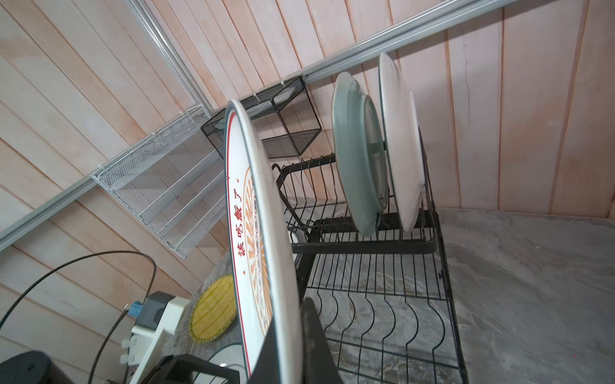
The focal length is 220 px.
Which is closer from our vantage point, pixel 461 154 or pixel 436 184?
pixel 461 154

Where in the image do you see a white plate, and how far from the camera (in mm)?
[399, 149], 187 mm

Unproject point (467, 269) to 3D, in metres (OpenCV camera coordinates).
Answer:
(0.324, 0.140, 0.396)

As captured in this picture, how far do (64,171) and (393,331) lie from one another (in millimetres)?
829

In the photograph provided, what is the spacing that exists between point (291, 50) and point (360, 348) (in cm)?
59.7

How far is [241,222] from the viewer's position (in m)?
0.195

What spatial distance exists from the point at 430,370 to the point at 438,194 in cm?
34.7

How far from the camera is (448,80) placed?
15.05 inches

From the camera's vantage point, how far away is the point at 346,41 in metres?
0.432

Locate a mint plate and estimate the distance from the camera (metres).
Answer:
(357, 159), 0.211 metres

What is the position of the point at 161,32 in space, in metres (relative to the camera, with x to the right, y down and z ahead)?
(-0.405, -0.453, 0.666)

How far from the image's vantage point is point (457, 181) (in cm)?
48.0

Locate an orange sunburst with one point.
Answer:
(259,252)

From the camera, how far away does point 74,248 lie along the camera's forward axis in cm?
56.7

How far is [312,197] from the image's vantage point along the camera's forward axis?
0.811 meters

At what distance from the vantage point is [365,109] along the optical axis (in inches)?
9.22

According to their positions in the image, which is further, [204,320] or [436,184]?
[204,320]

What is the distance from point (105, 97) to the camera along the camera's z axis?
60.4 cm

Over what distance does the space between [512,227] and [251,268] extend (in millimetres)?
510
